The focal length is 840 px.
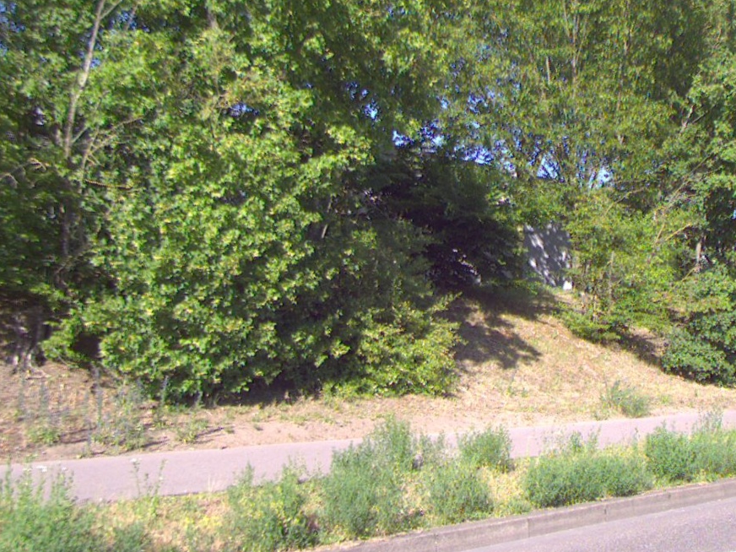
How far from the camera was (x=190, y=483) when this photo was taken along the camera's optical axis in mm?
7467

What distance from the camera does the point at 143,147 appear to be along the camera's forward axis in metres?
11.1

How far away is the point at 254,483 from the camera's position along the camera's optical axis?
7.61 metres

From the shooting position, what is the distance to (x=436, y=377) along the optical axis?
43.4 feet

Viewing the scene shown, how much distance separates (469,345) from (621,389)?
9.53 feet

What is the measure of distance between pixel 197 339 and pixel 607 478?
17.1 feet

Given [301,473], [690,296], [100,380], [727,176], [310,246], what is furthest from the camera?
[690,296]

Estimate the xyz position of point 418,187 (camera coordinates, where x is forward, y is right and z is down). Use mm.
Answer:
(17593, 1070, -1753)

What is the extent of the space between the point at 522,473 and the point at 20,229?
6.73m

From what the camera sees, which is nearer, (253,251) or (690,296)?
(253,251)

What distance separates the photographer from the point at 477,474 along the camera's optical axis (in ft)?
24.8

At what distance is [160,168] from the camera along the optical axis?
31.3 ft

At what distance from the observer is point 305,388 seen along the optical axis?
12.1 meters

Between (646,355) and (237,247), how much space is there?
11148 mm

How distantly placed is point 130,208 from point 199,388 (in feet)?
7.37

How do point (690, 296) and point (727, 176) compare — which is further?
point (690, 296)

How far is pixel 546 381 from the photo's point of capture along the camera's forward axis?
1495cm

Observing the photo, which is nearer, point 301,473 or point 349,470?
point 349,470

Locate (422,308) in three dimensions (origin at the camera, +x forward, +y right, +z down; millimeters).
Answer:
(13505, 897, 508)

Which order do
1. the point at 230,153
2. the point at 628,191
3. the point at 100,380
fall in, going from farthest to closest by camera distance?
the point at 628,191, the point at 100,380, the point at 230,153

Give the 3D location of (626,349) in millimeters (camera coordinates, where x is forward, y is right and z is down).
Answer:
(17900, 5681, 1548)

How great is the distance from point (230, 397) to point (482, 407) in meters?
4.02

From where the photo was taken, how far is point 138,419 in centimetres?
962
